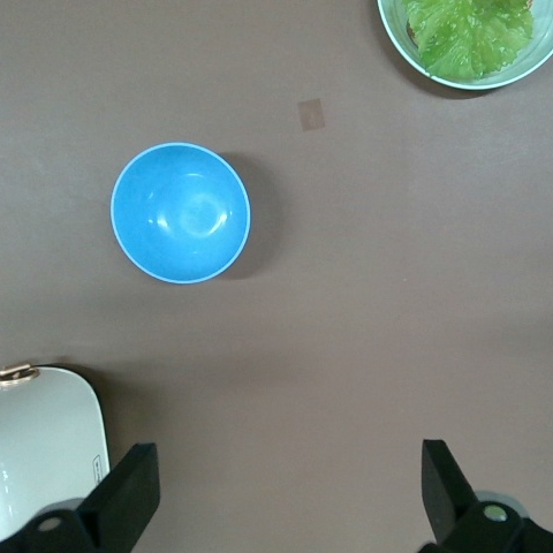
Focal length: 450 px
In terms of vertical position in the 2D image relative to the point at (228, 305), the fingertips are further down.
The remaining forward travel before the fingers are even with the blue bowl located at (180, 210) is 322 mm.
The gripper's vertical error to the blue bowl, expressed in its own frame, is 110 mm up.
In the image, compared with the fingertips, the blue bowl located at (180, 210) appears higher.
